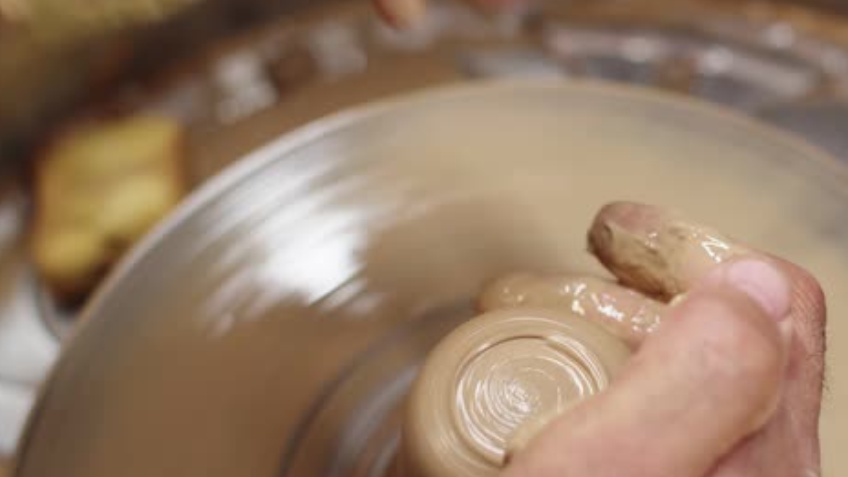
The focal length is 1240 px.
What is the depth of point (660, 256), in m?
0.27
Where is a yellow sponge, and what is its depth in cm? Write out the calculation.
Location: (103, 196)
Edges: (42, 276), (163, 117)
Apparent span = √((163 - 42)² + (276 - 117)²) = 200 px
Actual span ≈ 6.3 cm
Depth = focal length × actual span / apparent span = 1240 × 6.3 / 200 = 39.1 cm
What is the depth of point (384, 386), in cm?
31.7
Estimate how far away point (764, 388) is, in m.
0.23
